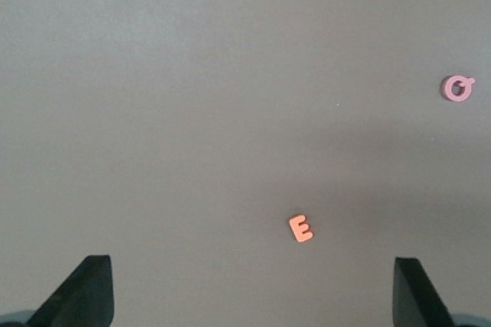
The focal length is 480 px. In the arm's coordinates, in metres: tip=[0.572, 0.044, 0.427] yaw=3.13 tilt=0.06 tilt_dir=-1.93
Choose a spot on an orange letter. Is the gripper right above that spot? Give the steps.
Orange letter: pixel (299, 227)
Going straight down, the gripper lands at: (268, 143)
Error right in the picture ≈ 0.036 m
Error up in the picture ≈ -0.105 m
Picture right, in the arm's axes = (cos(yaw), sin(yaw)) = (cos(3.13), sin(3.13)) = (-1.000, 0.012)
Picture up, in the arm's axes = (-sin(yaw), cos(yaw)) = (-0.012, -1.000)
Move = error right × picture right + error up × picture up = 0.036 × (-1.000, 0.012) + (-0.105) × (-0.012, -1.000) = (-0.035, 0.105) m
Target = tip + move = (0.572, 0.044) + (-0.035, 0.105) = (0.537, 0.149) m
Distance to move = √((-0.035)² + 0.105²) = 0.111 m
Lined up (within 0.02 m)? 0.111 ≥ 0.02, so no
